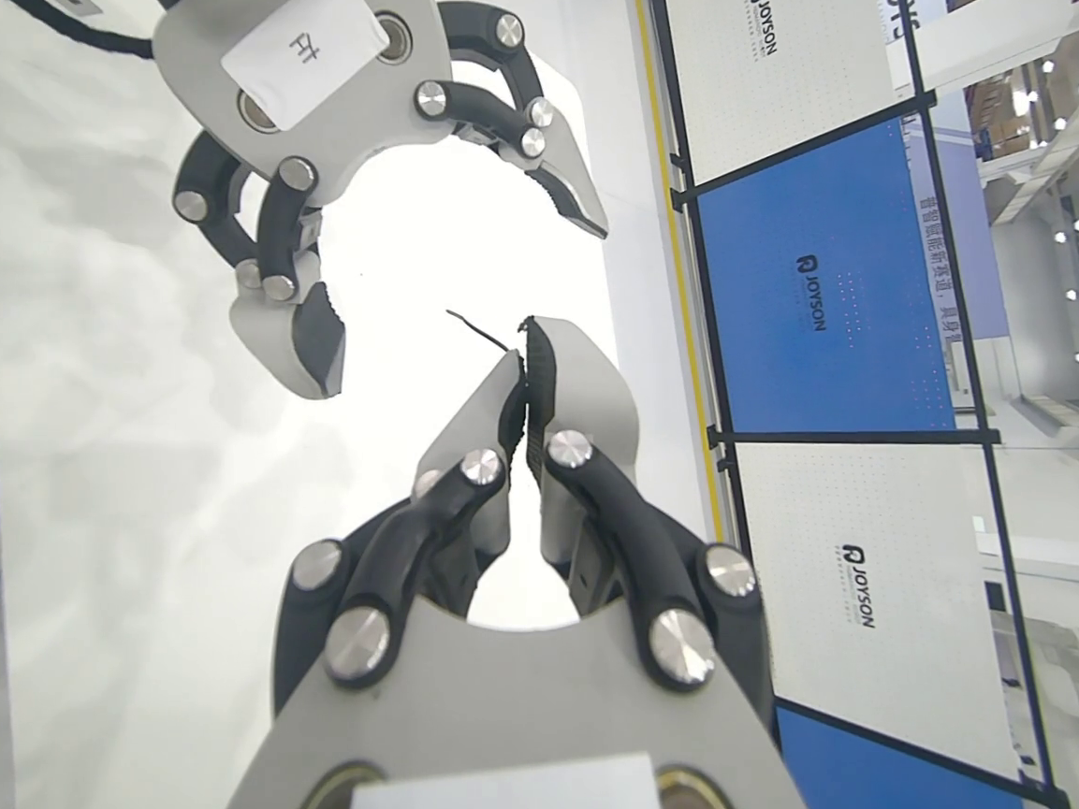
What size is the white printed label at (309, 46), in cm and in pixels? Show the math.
True span ≈ 3.9 cm
Opposite edges: (251, 96), (364, 1)
Span in pixels = √((364 − 251)² + (96 − 1)²) = 148 px
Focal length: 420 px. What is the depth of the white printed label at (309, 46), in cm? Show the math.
Distance = focal length × true span / span in pixels = 420 × 3.9 / 148 = 11.1 cm
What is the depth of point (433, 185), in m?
0.385
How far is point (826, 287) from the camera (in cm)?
167.1
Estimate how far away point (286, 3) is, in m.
0.106
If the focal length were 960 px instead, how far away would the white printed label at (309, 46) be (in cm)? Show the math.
Distance = focal length × true span / span in pixels = 960 × 3.9 / 148 = 25.3 cm
